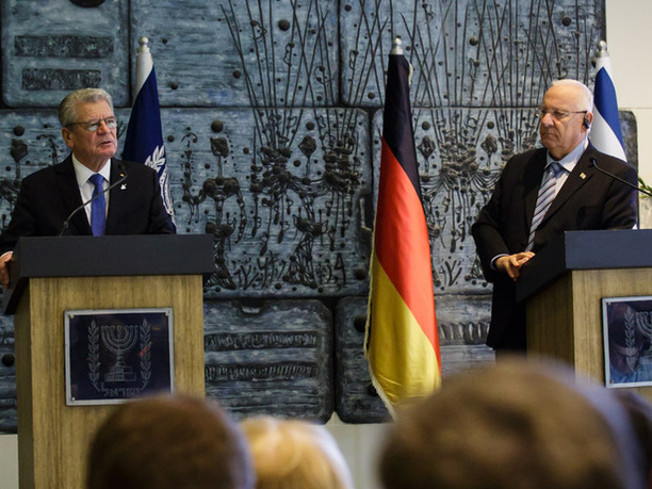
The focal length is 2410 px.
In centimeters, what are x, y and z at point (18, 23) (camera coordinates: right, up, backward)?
(-157, 113, -1230)

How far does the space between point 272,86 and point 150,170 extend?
3.57m

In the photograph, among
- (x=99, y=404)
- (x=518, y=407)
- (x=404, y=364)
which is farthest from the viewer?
(x=404, y=364)

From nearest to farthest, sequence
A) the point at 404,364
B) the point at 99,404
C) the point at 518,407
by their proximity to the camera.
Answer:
the point at 518,407, the point at 99,404, the point at 404,364

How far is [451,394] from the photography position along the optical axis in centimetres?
147

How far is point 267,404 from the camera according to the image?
40.6 feet

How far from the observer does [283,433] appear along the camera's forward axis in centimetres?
332

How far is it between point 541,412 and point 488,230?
799cm

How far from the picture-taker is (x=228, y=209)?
41.0 ft

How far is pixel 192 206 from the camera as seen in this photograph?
1244 centimetres

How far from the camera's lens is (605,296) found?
7402 mm

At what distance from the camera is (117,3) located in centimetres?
1244

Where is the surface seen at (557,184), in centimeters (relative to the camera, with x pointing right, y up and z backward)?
(89, 23, -928)

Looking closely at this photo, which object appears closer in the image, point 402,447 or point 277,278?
point 402,447

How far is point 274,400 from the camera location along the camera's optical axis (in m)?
12.4

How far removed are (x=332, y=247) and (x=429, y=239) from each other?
1.83 feet

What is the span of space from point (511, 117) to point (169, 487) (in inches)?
411

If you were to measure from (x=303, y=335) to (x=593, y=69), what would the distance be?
7.10 feet

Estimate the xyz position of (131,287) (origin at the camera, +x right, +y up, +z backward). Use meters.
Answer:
(-0.57, -0.13, -7.10)

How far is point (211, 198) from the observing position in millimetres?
12469

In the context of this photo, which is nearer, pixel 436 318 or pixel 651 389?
pixel 651 389

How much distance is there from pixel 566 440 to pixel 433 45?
11.5 meters

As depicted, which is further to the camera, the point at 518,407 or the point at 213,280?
the point at 213,280
